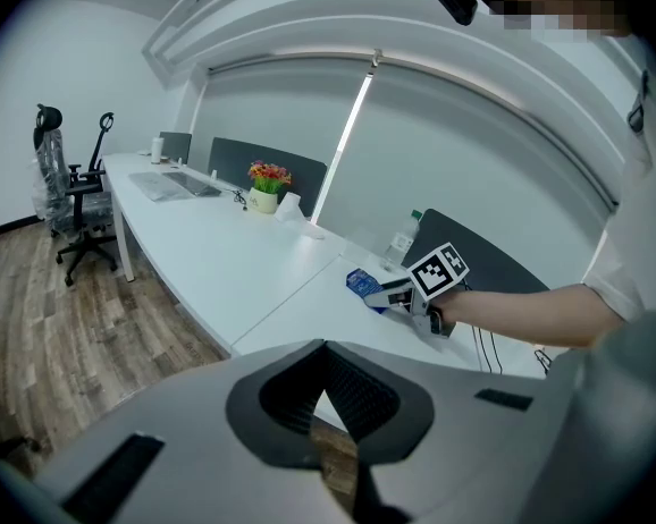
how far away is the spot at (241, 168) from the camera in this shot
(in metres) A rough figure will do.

0.77 m

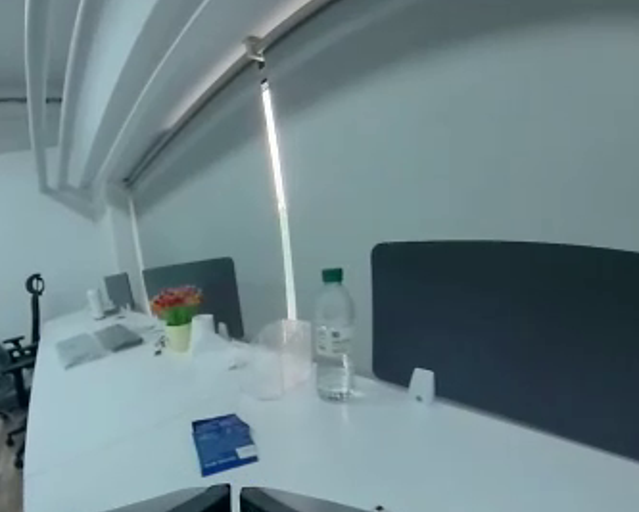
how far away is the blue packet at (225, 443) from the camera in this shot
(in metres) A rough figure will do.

0.32 m

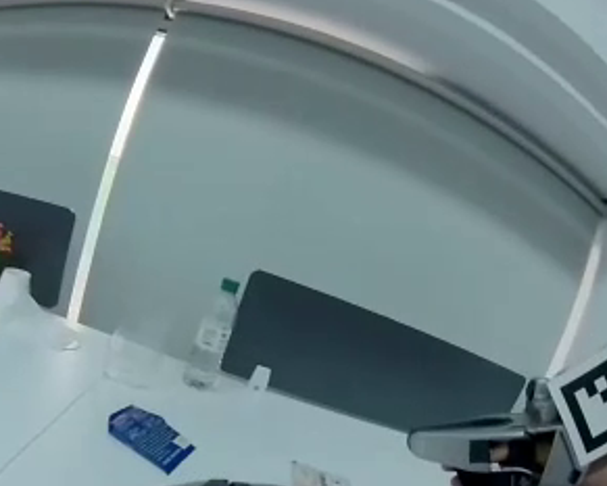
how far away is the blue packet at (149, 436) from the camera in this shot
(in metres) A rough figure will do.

0.32 m

